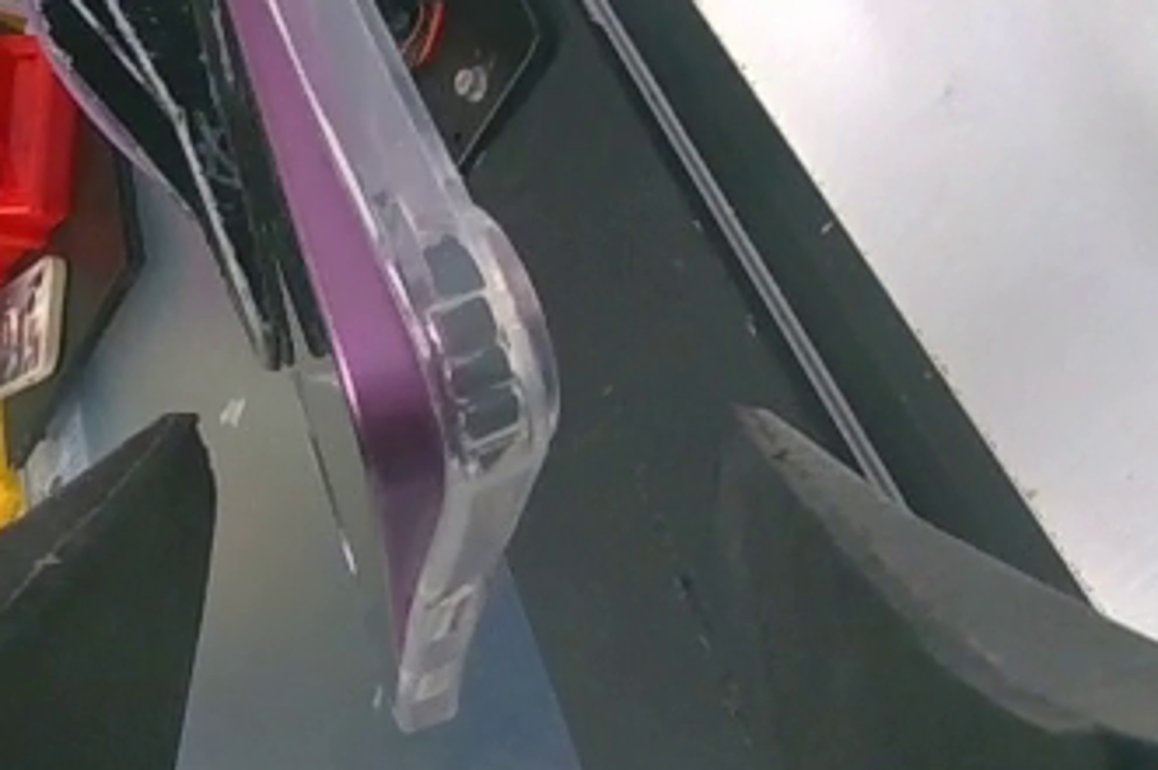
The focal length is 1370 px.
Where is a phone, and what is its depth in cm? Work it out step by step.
Location: (19, 362)
Endpoints: (11, 395), (33, 264)
Span in the image = √((33 - 11)² + (395 - 264)²) = 133 px
Physical span ≈ 8.4 cm
Distance from the camera = focal length × physical span / span in the image = 1370 × 8.4 / 133 = 86.5 cm
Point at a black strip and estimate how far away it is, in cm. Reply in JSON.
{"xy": [949, 477], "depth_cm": 31.9}
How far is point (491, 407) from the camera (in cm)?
12.5
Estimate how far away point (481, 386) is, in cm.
12.4
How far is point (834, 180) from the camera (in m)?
0.36
